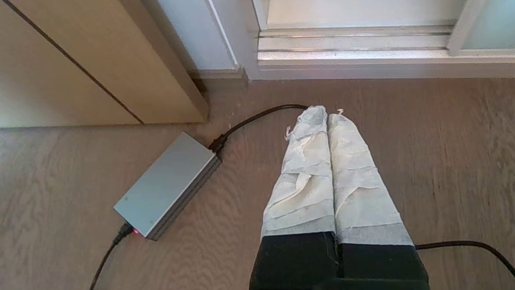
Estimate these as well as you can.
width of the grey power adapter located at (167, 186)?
approximately 0.108m
